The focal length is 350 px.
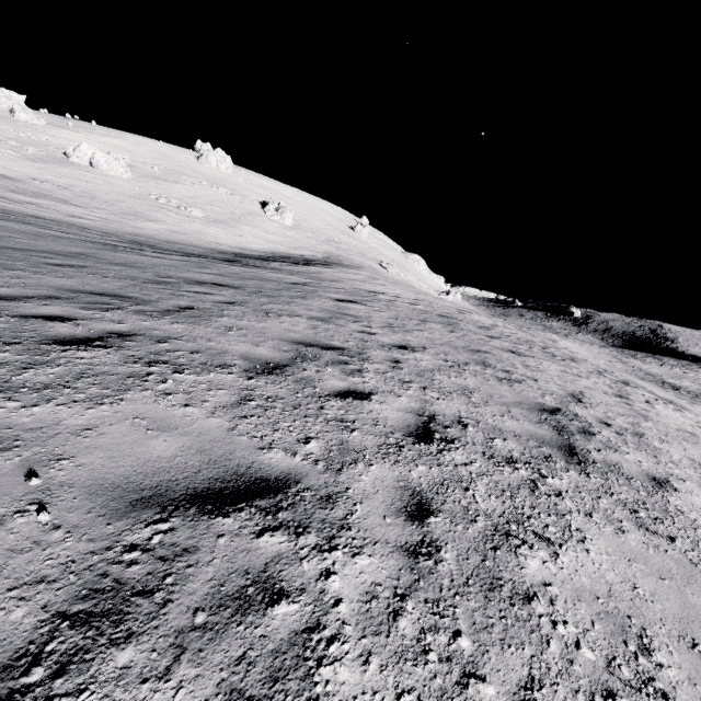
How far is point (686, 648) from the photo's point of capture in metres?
2.13

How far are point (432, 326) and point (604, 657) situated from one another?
1074 cm

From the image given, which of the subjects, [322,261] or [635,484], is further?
[322,261]

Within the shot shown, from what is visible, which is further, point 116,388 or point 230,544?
point 116,388

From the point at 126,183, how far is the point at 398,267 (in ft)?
150

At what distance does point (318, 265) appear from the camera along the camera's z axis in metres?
30.3

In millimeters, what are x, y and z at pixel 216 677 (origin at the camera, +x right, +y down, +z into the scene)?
(-530, 1292, 1385)

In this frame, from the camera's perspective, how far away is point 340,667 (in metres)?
1.53

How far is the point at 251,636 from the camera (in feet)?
5.09

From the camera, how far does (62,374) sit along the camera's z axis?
3252 mm

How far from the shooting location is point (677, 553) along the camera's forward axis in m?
3.07

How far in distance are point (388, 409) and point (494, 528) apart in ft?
6.29

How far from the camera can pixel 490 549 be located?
2488 mm

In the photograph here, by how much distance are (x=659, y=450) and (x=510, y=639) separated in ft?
19.9

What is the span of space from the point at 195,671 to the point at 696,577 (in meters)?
3.72

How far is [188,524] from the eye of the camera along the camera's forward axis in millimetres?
2021

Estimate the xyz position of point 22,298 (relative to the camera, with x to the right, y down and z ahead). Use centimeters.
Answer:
(-486, -77, 519)

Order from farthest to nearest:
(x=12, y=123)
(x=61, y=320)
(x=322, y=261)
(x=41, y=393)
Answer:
(x=12, y=123)
(x=322, y=261)
(x=61, y=320)
(x=41, y=393)

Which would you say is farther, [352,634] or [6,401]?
[6,401]

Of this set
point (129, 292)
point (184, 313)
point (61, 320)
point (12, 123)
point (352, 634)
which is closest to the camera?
point (352, 634)

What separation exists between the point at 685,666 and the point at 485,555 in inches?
44.8

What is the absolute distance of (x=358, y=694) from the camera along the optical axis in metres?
1.46

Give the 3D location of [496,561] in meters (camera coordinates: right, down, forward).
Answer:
(1.00, 1.44, 2.39)
